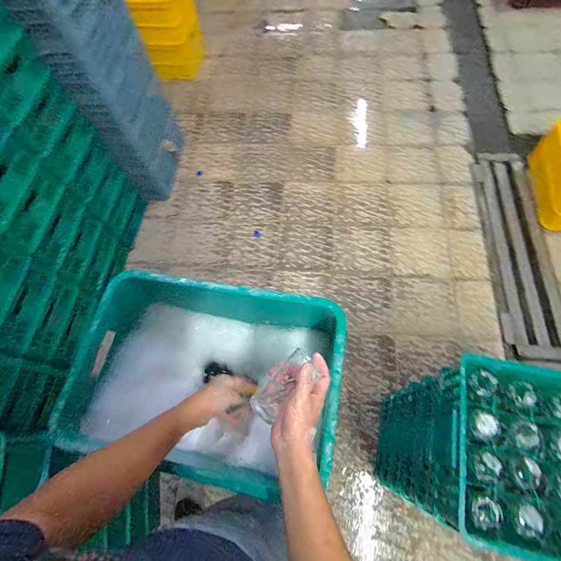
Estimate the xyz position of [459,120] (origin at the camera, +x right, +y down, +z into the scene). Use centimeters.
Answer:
(113.3, -101.1, 207.6)

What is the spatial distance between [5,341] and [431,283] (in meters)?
1.79

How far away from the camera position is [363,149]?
6.770 feet

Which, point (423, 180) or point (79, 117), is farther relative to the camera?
point (423, 180)

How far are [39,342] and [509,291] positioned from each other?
2104mm

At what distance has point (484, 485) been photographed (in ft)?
2.11

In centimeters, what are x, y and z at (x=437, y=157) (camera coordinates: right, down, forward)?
(93.9, -73.5, 197.2)

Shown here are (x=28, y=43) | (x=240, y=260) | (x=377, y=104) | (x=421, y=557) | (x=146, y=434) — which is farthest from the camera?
(x=377, y=104)

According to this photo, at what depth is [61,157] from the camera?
130.3 centimetres

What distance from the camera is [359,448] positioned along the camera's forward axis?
136.1cm

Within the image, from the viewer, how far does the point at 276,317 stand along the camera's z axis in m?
0.84

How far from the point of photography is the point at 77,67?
49.82 inches

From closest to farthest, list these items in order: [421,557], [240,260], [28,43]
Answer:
[28,43] < [421,557] < [240,260]

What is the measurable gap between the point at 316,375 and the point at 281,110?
2.20 m

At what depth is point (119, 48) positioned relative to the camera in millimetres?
1400

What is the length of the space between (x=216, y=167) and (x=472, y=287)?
1.61 metres

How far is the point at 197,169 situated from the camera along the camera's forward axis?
2.07m

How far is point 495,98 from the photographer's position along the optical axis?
2.27m

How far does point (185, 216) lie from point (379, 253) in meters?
1.10

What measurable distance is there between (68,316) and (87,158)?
68.4 centimetres

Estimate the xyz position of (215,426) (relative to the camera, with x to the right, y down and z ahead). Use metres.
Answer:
(-0.155, 0.345, 0.780)

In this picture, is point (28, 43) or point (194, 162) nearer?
point (28, 43)

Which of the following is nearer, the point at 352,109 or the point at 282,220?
the point at 282,220
